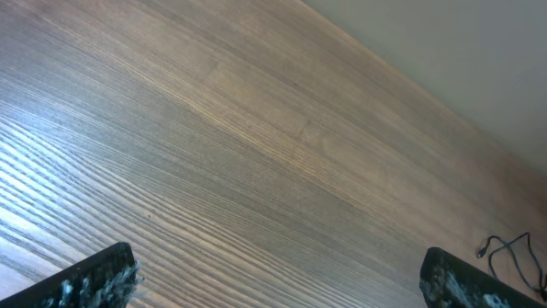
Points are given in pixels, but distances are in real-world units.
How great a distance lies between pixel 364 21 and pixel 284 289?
546 millimetres

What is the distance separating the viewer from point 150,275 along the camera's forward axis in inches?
11.66

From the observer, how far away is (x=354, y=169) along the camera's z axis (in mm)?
477

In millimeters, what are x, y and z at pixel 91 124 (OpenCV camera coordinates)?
(-202, -33, 333)

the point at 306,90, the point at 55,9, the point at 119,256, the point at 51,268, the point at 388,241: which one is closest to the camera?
the point at 119,256

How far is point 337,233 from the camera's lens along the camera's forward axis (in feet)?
1.348

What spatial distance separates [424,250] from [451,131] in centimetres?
31.8

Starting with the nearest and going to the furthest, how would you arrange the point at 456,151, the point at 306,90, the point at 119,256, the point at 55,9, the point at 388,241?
the point at 119,256, the point at 55,9, the point at 388,241, the point at 306,90, the point at 456,151

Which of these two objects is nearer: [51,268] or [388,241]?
[51,268]

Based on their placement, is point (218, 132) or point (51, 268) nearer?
point (51, 268)

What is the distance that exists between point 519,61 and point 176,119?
667mm

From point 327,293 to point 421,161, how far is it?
1.092 feet

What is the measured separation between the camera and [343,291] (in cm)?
37.8

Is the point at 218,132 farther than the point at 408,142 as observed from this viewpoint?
No

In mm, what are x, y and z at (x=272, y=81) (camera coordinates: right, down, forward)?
(-2, -117, 480)

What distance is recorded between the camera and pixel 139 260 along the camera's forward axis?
11.74 inches

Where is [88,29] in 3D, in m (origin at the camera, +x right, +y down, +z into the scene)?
(-0.234, -0.157, 0.380)

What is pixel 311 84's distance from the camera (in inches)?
20.39

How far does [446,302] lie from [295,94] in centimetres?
43.3

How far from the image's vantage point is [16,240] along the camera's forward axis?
265 mm

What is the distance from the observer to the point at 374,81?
0.606 meters

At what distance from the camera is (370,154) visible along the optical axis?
507mm

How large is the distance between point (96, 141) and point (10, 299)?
0.305 metres
